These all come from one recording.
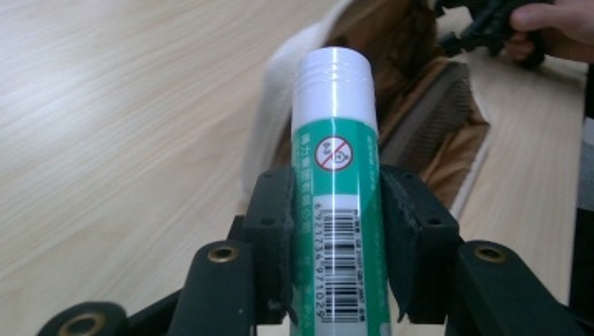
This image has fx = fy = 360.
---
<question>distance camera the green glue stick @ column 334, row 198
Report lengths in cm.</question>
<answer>9.1 cm</answer>
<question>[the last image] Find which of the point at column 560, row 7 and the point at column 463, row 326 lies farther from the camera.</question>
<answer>the point at column 560, row 7</answer>
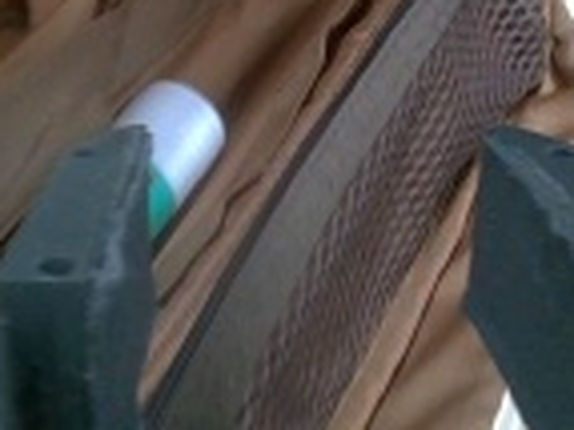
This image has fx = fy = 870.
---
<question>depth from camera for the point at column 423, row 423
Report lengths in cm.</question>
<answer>20.2 cm</answer>
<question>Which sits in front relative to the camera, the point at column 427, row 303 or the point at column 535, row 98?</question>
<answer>the point at column 427, row 303</answer>
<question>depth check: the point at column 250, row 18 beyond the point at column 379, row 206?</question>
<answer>yes</answer>
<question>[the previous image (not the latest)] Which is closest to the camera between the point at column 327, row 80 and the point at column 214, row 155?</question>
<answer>the point at column 327, row 80</answer>
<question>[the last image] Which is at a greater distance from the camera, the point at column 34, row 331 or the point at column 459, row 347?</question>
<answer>the point at column 459, row 347</answer>
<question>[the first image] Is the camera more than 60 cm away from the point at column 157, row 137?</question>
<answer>no</answer>
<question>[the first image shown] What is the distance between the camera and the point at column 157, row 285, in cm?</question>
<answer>19.1 cm</answer>
